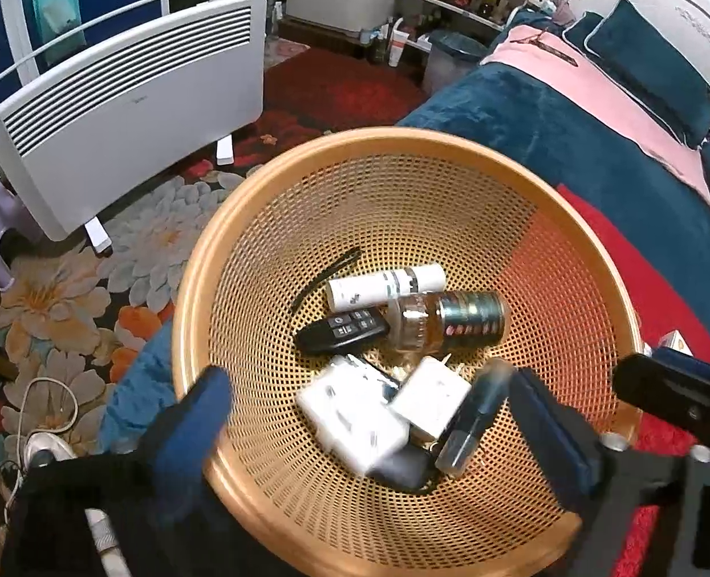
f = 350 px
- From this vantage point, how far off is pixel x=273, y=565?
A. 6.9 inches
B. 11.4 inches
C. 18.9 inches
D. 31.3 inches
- A. 6.9 inches
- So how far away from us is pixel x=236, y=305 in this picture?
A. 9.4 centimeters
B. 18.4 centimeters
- B. 18.4 centimeters
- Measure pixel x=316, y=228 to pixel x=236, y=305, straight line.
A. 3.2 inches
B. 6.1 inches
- A. 3.2 inches
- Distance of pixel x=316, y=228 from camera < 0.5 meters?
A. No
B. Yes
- B. Yes
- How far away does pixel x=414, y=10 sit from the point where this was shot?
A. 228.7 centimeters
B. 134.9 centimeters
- B. 134.9 centimeters
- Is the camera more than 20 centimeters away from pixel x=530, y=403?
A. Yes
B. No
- B. No
